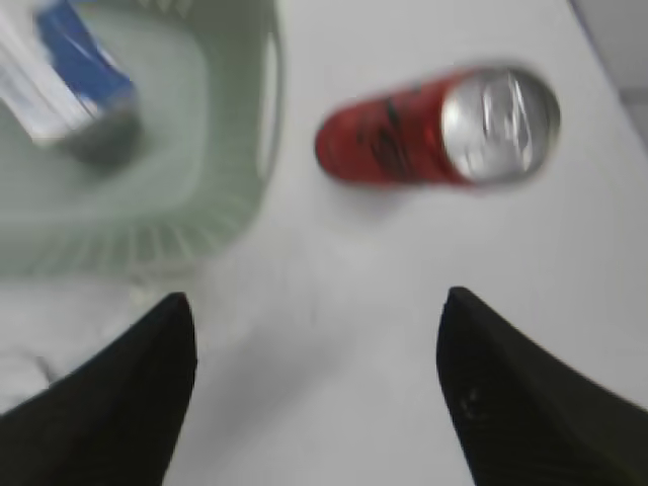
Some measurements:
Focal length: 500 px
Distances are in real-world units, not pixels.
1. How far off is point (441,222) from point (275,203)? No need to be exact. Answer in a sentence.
Going straight from point (275,203) to point (441,222) covers 12cm.
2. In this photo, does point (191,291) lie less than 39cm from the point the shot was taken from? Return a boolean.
True
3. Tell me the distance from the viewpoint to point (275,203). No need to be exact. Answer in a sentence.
Looking through the camera, point (275,203) is about 31cm away.
